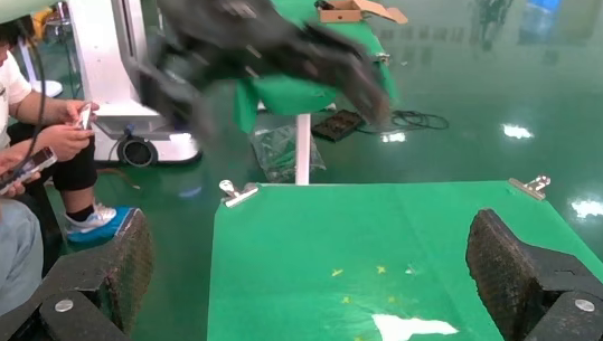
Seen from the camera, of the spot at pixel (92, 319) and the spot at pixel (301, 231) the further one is the spot at pixel (301, 231).
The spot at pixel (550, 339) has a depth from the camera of 8.8 centimetres.
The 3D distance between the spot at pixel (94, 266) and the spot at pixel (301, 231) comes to 69.5 centimetres.
